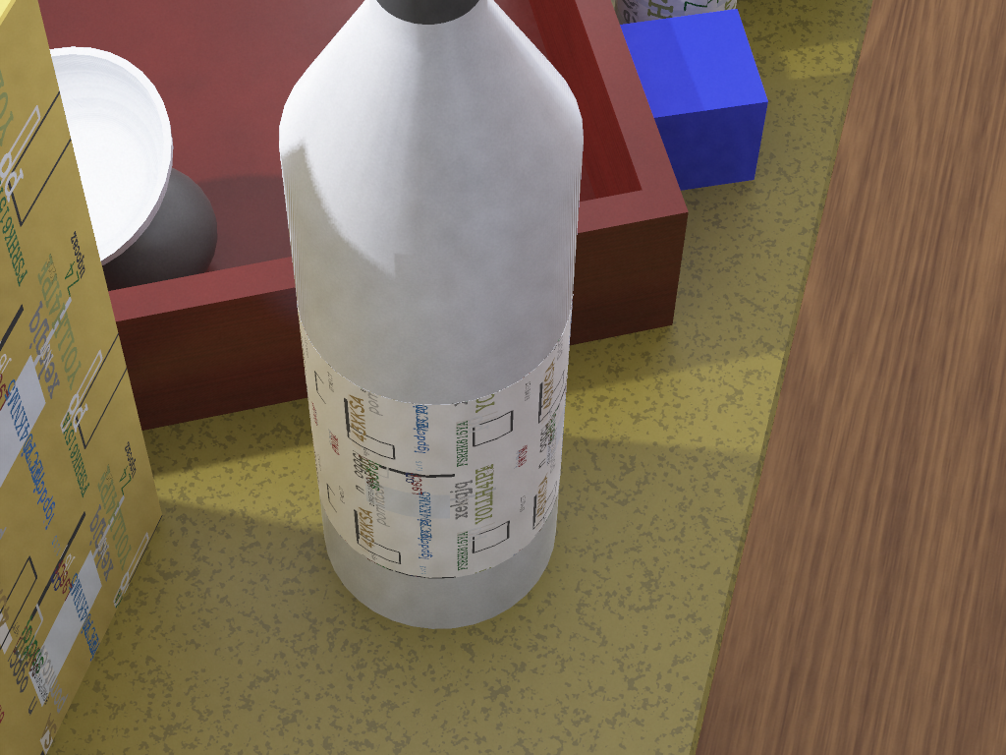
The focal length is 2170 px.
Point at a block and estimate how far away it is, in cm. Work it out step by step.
Location: (701, 94)
Endpoints: (678, 17), (733, 182)
Apparent size = √((733 − 678)² + (182 − 17)²) = 174 px
Real size ≈ 7.3 cm
Distance = focal length × real size ÷ apparent size = 2170 × 7.3 ÷ 174 = 91.0 cm
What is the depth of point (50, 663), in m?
0.745
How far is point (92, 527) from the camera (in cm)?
74.7
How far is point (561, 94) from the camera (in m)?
0.618
